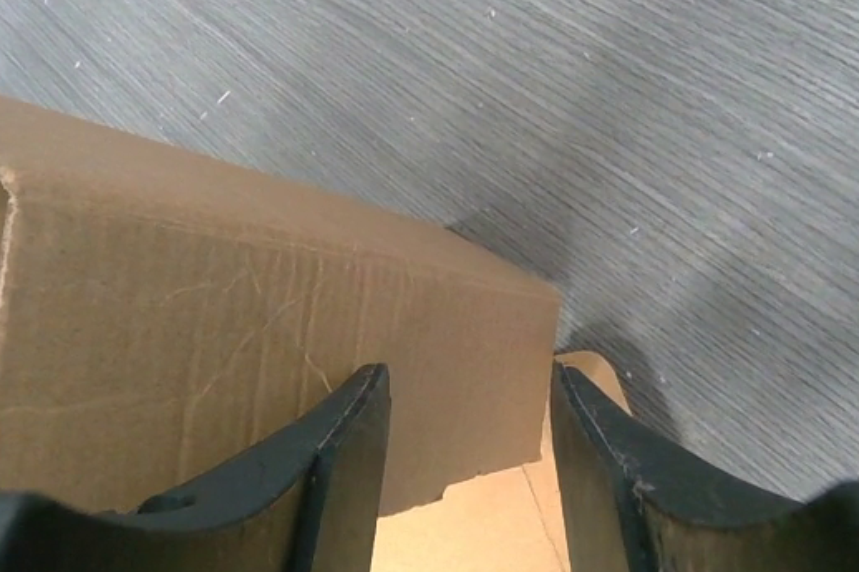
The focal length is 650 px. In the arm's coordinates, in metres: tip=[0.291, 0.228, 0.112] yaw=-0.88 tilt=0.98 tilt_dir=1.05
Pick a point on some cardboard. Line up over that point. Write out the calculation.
Cardboard: at (160, 300)
Going straight down, the gripper lands at: (596, 349)
Error right in the image ≈ -0.019 m
Error up in the image ≈ 0.017 m
Image right, in the arm's axes = (cos(yaw), sin(yaw)) = (cos(-0.88), sin(-0.88)) = (0.637, -0.771)
Image up, in the arm's axes = (-sin(yaw), cos(yaw)) = (0.771, 0.637)
Move = error right × image right + error up × image up = -0.019 × (0.637, -0.771) + 0.017 × (0.771, 0.637) = (0.001, 0.025) m
Target = tip + move = (0.291, 0.228) + (0.001, 0.025) = (0.292, 0.253) m
Distance to move = √(0.001² + 0.025²) = 0.025 m
Already lined up (within 0.02 m)? 0.025 ≥ 0.02, so no
